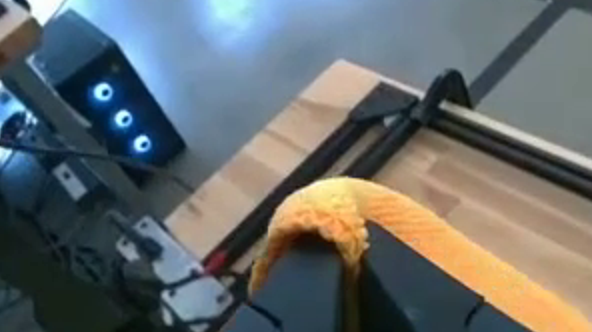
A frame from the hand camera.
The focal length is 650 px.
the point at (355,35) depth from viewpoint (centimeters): 243.9
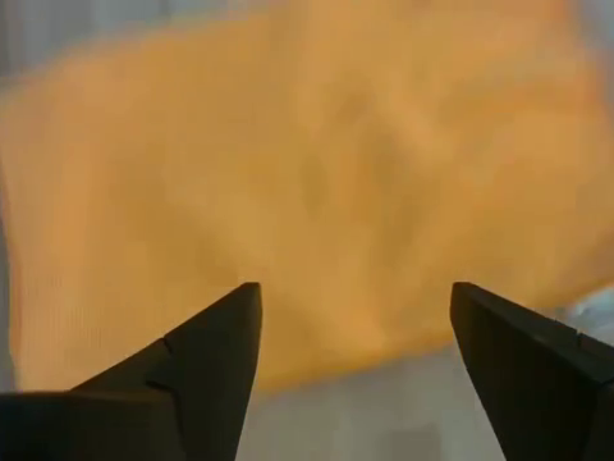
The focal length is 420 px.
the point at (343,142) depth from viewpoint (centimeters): 20.2
